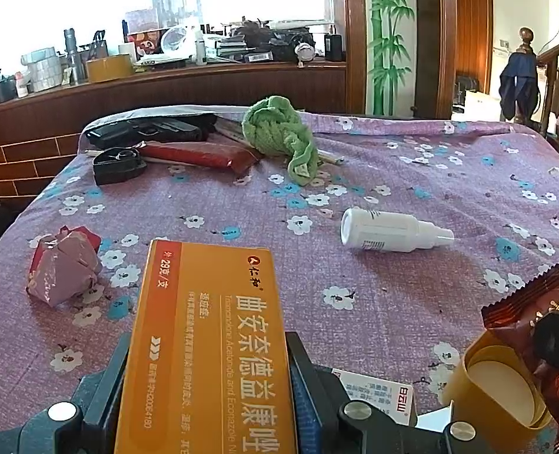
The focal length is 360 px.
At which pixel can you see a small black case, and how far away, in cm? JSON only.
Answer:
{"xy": [119, 166], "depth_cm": 40.2}

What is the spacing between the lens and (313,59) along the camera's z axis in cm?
76.6

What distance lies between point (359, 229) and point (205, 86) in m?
0.591

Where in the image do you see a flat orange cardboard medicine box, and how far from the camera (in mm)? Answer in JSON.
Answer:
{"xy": [207, 398], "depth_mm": 83}

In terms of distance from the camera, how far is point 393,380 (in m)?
0.183

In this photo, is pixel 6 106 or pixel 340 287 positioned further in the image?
pixel 6 106

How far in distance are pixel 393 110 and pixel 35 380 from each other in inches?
41.39

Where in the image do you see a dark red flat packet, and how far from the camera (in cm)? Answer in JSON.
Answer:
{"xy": [198, 155], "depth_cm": 41.4}

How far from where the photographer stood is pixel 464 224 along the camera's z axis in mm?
323

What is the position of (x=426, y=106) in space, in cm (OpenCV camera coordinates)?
(42.2, -33.4, 91.6)

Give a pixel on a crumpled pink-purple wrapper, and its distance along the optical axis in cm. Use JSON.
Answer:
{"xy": [64, 269], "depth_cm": 21.4}

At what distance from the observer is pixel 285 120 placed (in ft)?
1.460

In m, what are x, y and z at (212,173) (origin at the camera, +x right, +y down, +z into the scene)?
(-0.078, -0.064, 0.418)

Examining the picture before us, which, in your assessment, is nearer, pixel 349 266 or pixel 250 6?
pixel 349 266

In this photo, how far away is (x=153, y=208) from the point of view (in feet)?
1.129

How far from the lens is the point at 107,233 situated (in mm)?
304

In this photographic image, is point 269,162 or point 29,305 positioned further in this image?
point 269,162

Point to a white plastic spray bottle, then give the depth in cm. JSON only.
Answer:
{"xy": [395, 230], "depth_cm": 27.4}

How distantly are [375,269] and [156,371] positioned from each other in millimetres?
213

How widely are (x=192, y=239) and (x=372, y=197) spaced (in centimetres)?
19.2

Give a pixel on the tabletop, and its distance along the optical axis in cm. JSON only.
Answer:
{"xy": [478, 186], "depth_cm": 41.6}

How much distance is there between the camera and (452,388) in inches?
6.31

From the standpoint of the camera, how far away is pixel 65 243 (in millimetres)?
215
